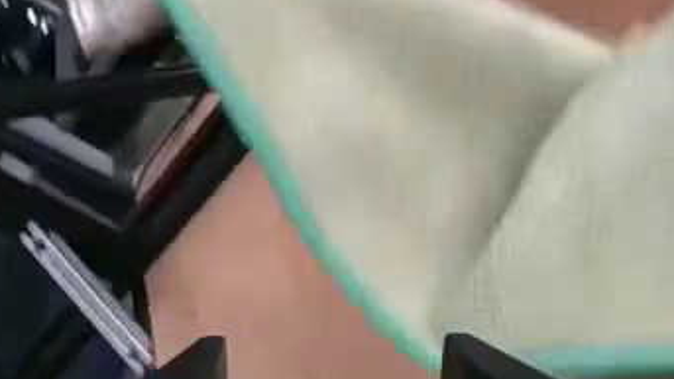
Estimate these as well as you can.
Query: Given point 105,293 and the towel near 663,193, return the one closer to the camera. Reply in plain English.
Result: The towel near 663,193 is closer to the camera.
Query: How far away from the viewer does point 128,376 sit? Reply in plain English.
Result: 48.1 cm from the camera.
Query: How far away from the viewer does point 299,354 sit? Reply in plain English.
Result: I'd say 35.1 cm.
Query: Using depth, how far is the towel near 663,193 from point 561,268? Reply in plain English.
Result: Around 3.2 cm.
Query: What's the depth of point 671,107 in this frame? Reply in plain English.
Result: Depth: 17.8 cm.
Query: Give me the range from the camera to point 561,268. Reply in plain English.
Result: Point 561,268 sits about 17.7 cm away.
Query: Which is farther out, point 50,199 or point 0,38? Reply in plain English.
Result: Farther: point 0,38
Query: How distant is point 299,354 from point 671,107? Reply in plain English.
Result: Around 23.4 cm, point to point.
